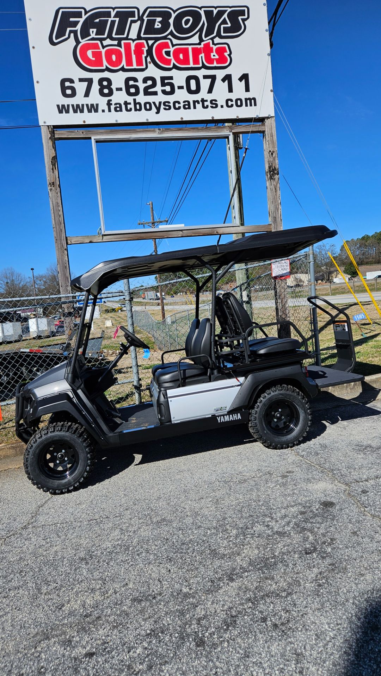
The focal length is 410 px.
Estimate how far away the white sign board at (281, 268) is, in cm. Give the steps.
Edges: (281, 259), (281, 279)
True span ≈ 28.6 cm
Span in pixels = 279 - 259 = 20 px
Depth = focal length × true span / span in pixels = 410 × 28.6 / 20 = 586.3 cm
